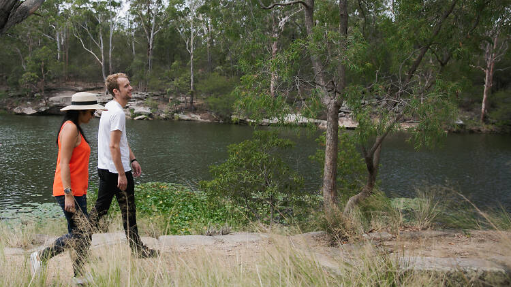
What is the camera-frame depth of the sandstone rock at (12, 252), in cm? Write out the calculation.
Edge pixels: (3, 251), (24, 251)
True size parallel to the image plane ≈ 20.4 cm
Size in the image = 24 - 3 = 21 px
Focal length ≈ 370 px
Depth = focal length × true size / size in the image = 370 × 20.4 / 21 = 359.4 cm
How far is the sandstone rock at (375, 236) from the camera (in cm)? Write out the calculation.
Edge pixels: (362, 235), (392, 236)
True size parallel to the image plane ≈ 36.1 cm
Size in the image = √((392 - 362)² + (236 - 235)²) = 30 px
Depth = focal length × true size / size in the image = 370 × 36.1 / 30 = 445.2 cm
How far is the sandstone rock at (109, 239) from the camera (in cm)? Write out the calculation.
Edge pixels: (91, 242), (127, 239)
True size parallel to the image plane ≈ 38.5 cm
Size in the image = √((127 - 91)² + (242 - 239)²) = 36 px
Depth = focal length × true size / size in the image = 370 × 38.5 / 36 = 395.7 cm
